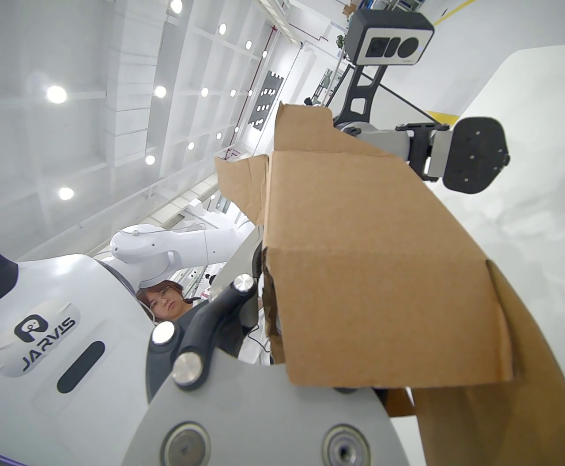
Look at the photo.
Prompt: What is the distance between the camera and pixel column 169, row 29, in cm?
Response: About 363.8cm from the camera.

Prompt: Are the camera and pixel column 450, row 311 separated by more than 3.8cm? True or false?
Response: true

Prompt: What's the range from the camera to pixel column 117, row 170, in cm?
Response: I'd estimate 429.9cm.

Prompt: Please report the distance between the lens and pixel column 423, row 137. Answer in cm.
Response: Pixel column 423, row 137 sits about 17.6cm away.

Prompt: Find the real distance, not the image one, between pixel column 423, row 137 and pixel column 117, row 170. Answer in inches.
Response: I get 217.9in.

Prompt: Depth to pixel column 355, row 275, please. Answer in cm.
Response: The camera is 6.8cm from pixel column 355, row 275.

